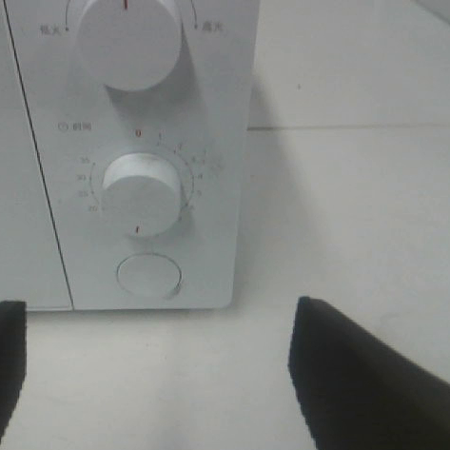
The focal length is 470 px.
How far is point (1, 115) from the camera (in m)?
0.204
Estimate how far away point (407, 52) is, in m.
0.638
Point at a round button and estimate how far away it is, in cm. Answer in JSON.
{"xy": [150, 276], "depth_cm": 26.0}
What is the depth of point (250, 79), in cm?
19.1
